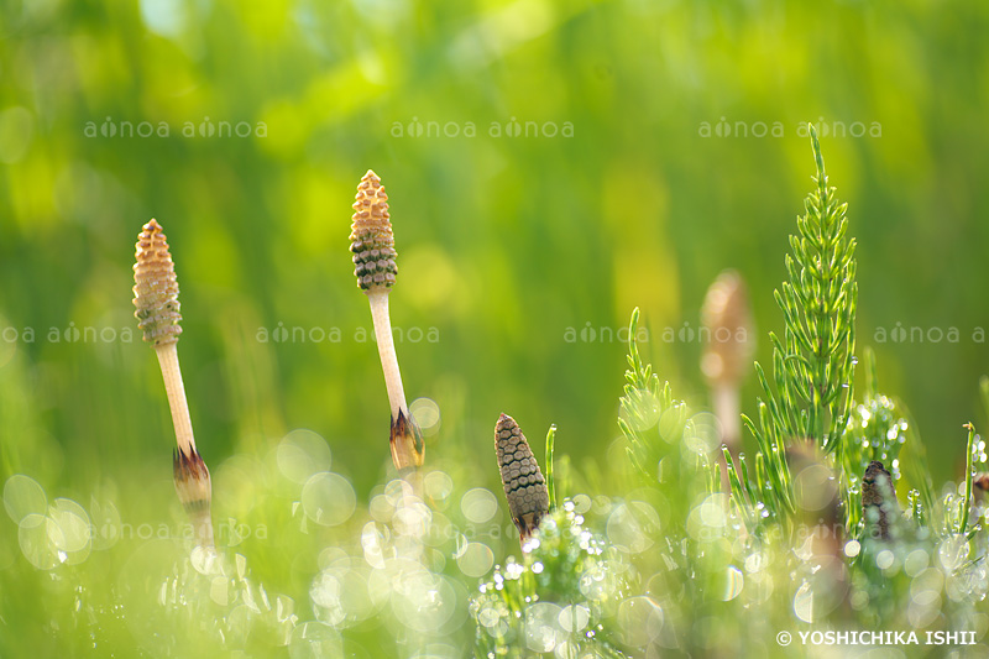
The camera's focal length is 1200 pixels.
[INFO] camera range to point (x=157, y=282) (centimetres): 24
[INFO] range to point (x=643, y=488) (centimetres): 22
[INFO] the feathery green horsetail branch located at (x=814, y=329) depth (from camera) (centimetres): 25
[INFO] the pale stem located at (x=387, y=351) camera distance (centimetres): 24
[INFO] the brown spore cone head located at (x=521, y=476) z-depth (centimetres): 24
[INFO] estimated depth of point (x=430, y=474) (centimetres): 25
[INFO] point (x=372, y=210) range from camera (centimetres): 24
